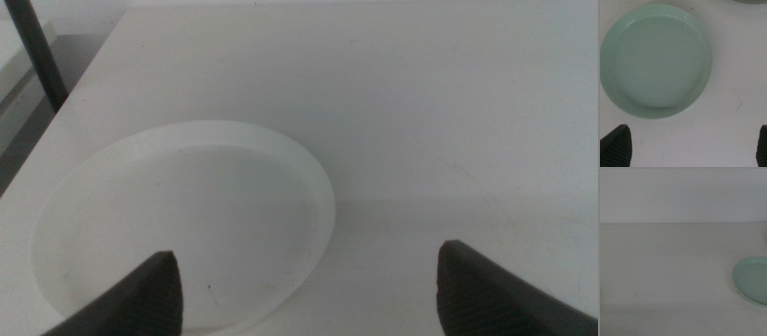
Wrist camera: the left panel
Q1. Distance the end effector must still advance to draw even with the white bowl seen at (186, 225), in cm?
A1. Approximately 14.9 centimeters

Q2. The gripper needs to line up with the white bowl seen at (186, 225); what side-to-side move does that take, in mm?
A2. Left: 79 millimeters

